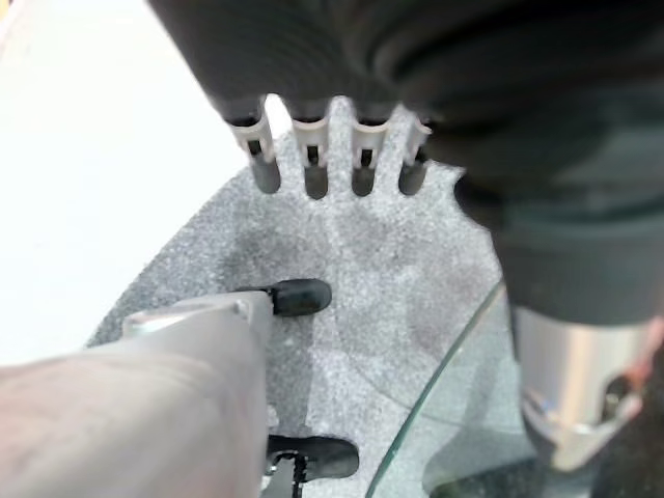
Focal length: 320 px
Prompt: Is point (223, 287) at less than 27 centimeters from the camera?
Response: No.

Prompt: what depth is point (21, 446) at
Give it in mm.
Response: Approx. 106 millimeters.

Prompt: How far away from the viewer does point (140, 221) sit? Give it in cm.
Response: Approx. 62.1 centimeters.

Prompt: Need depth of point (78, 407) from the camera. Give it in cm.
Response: Approx. 13.4 centimeters.

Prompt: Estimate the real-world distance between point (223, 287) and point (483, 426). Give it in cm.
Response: Approx. 49.7 centimeters.

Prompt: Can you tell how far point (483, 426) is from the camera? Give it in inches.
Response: Approx. 11.5 inches.

